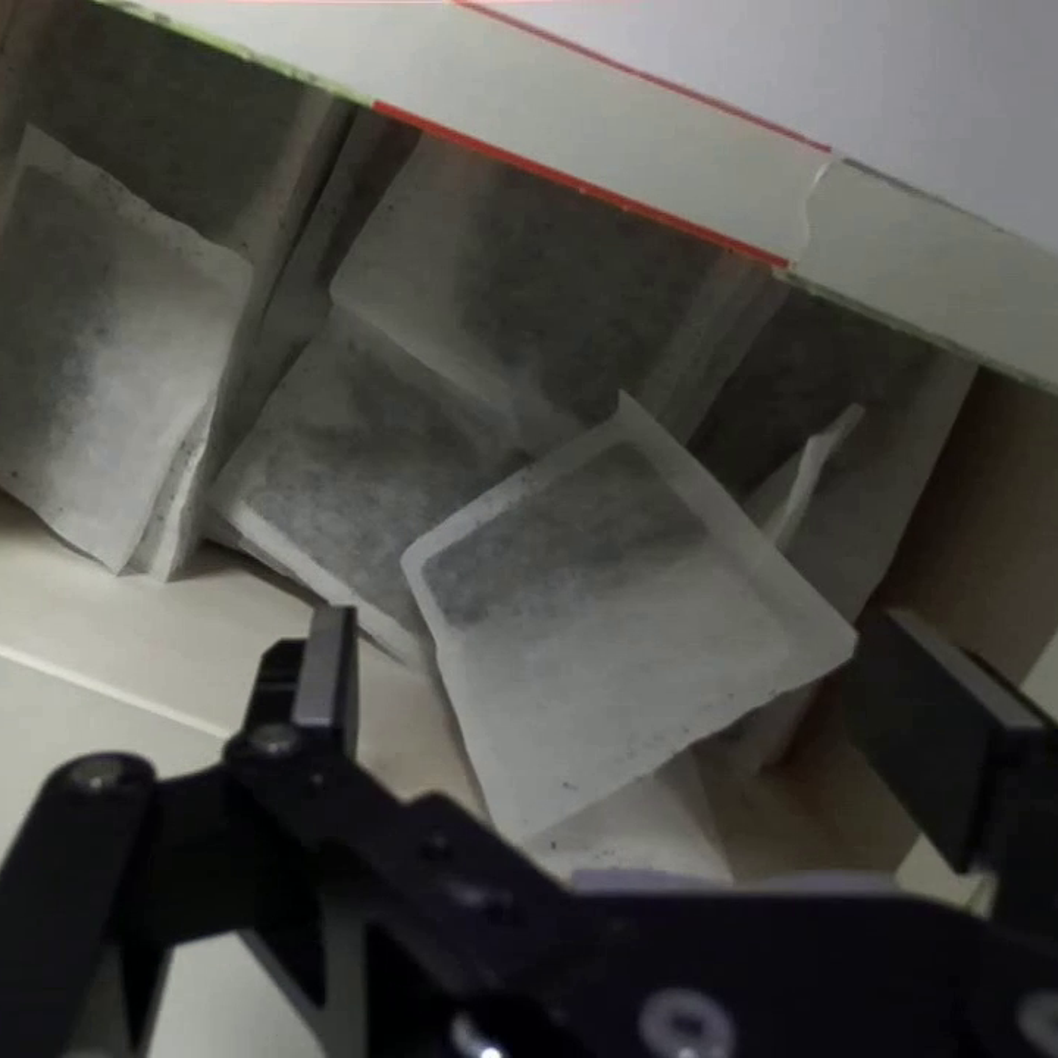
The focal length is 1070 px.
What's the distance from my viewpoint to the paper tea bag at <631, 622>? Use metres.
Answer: 0.200 m.
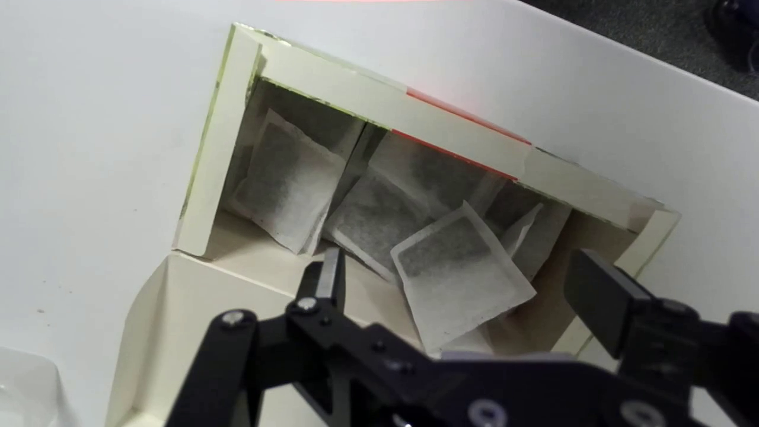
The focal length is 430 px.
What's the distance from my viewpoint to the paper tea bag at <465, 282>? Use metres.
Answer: 0.254 m.
